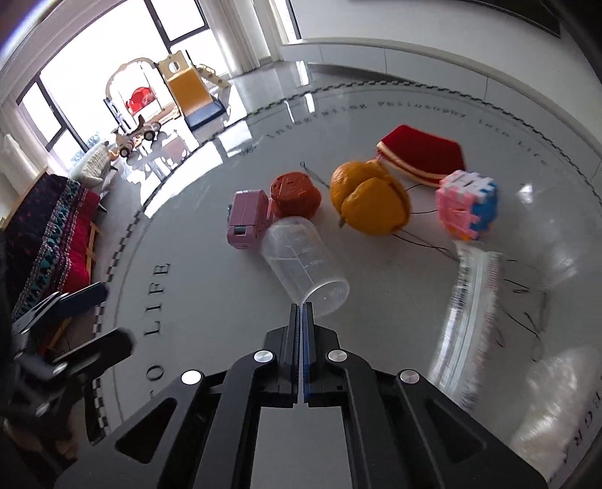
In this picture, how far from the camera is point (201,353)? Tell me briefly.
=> Approximately 156mm.
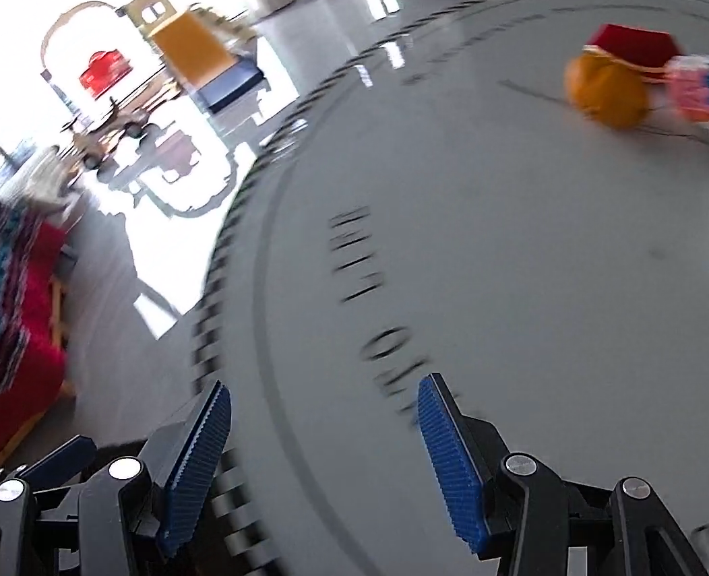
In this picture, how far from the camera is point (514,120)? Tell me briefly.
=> Approximately 286mm.
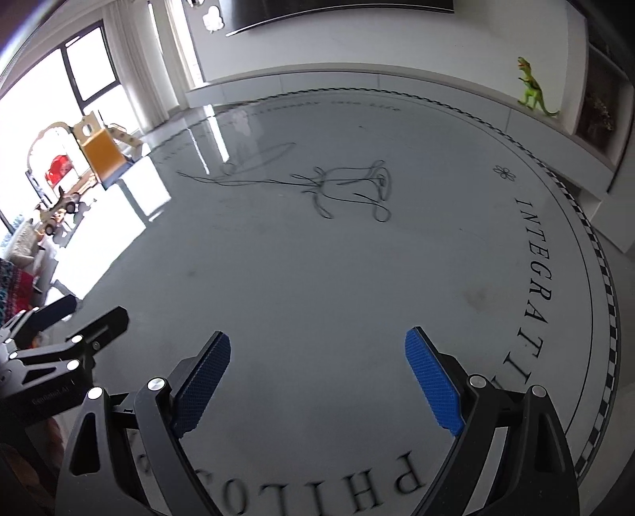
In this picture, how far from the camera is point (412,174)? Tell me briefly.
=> Approximately 201mm.
